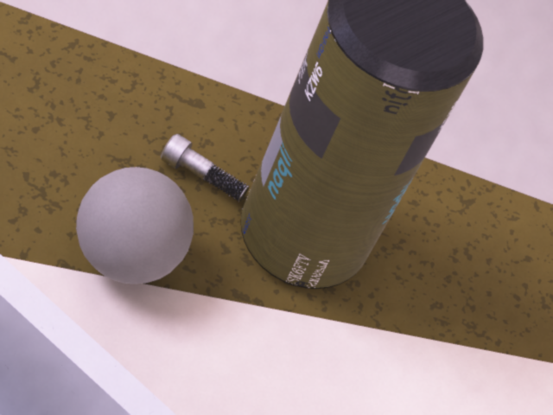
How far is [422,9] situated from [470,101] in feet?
3.554

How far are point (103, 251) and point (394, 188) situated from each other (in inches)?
4.15

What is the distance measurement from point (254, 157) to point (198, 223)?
42 mm

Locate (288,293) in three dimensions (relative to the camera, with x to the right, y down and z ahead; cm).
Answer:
(0.5, 3.3, 53.6)

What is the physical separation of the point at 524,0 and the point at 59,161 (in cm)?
116.9

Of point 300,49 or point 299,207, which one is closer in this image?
point 299,207

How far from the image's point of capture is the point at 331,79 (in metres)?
0.447

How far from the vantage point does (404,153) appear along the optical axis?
0.465 metres

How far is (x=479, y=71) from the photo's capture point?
5.073ft

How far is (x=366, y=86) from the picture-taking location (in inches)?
17.23

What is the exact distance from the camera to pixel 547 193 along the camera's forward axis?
1472 millimetres

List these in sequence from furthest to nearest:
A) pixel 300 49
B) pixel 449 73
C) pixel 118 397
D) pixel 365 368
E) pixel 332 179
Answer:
pixel 300 49 > pixel 365 368 > pixel 332 179 > pixel 449 73 > pixel 118 397

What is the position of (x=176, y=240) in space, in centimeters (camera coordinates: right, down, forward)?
(-3.6, 1.2, 49.5)

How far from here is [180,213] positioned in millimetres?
496

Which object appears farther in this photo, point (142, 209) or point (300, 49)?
point (300, 49)

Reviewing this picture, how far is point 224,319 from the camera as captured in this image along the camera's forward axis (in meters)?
0.520

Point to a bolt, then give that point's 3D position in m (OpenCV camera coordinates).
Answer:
[201,167], at (-0.030, -0.016, 0.547)

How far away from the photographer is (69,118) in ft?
1.825
